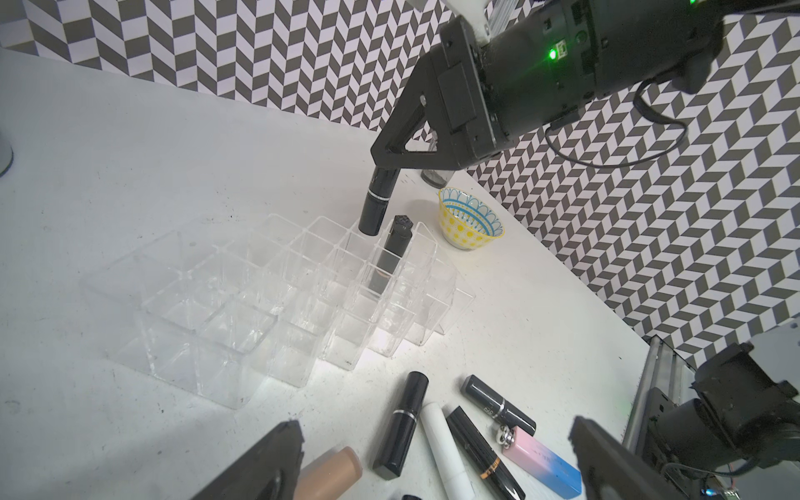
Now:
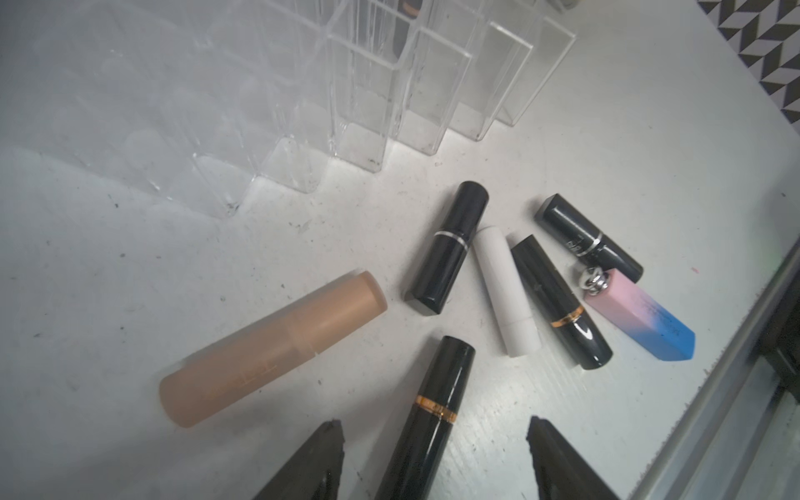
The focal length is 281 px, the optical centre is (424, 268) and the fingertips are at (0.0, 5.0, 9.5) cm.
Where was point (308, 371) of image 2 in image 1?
out of view
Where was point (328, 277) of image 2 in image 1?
[315, 454]
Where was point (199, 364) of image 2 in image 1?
out of view
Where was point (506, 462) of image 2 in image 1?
out of view
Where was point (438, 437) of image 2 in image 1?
out of view
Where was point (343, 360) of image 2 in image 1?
out of view
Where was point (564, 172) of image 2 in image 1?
[477, 356]
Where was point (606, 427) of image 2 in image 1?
out of view
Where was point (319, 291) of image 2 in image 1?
[310, 467]
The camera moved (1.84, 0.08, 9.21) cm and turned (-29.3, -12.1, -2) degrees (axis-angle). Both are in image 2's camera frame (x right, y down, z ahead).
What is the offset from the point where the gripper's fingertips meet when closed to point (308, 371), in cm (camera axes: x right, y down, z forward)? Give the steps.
Match in image 1: out of view, so can't triangulate
Depth by eye ≈ 13.0 cm
Right of the camera ≈ -5.4 cm
Down from the camera ≈ 4.5 cm
Offset = (right, down, depth) − fingertips = (-5.4, 4.5, 13.0) − (0.0, 5.0, 9.5) = (-5.4, -0.5, 3.5) cm
Would closing now pinch that exact spot? no
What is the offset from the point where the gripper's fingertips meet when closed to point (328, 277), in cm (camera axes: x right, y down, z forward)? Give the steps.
Match in image 1: (315, 454)
Lens distortion: small
Corrected for the turn = (315, 454) rotated by (29.3, 12.1, 2) degrees = (389, 282)
Parallax in x = 389 − 328 = 61 px
Pixels from centre = 389 − 424 = -35 px
Depth = (focal length × move right − pixels from centre × move ahead) ÷ parallax = (281 × 1.84 − (-35) × 9.21) ÷ 61 = (517.04 − (-322.35)) ÷ 61 = 839.39 ÷ 61 = 13.8 cm
Right of the camera = (x − centre x) × depth ÷ focal length = (328 − 424) × 13.8 ÷ 281 = -4.7 cm
Down from the camera = (y − centre y) × depth ÷ focal length = (277 − 268) × 13.8 ÷ 281 = 0.4 cm
Offset = (right, down, depth) − fingertips = (-4.7, 0.4, 13.8) − (0.0, 5.0, 9.5) = (-4.7, -4.6, 4.3) cm
Would closing now pinch that exact spot? no
